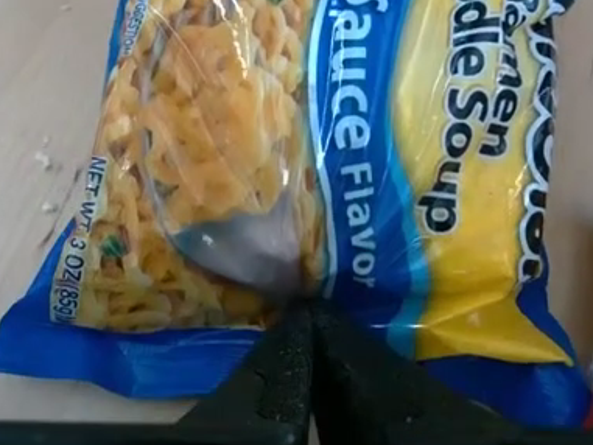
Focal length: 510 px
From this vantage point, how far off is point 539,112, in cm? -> 11.0 cm
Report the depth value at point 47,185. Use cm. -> 11.0 cm
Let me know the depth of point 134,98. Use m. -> 0.100 m
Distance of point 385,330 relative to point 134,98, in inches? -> 2.8 in
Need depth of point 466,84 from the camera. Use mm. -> 107 mm
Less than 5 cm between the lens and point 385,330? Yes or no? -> no
